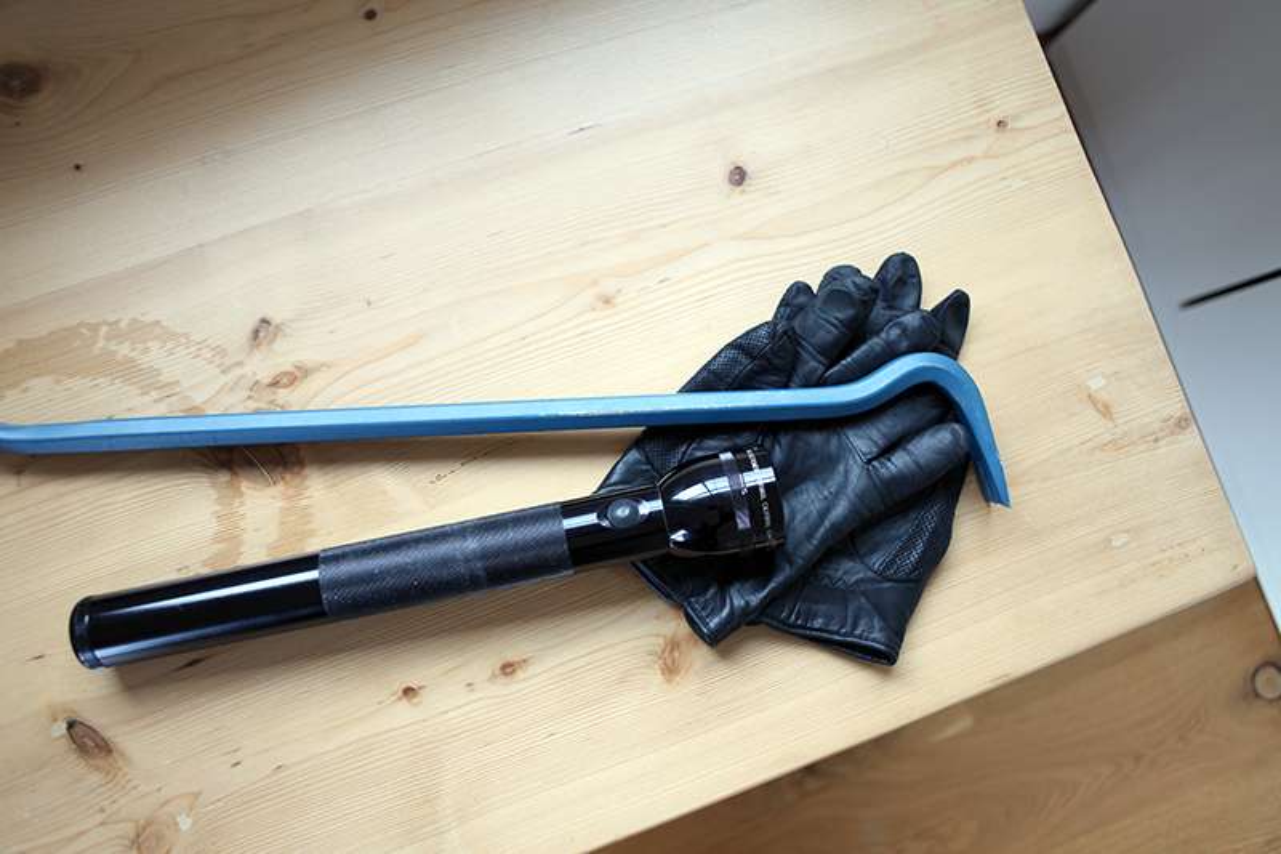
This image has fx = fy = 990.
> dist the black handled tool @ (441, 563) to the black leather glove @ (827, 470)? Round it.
~22 centimeters
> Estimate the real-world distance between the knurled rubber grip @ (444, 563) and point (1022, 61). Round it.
Around 45 centimeters.
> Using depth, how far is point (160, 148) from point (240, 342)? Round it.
About 12 centimeters.
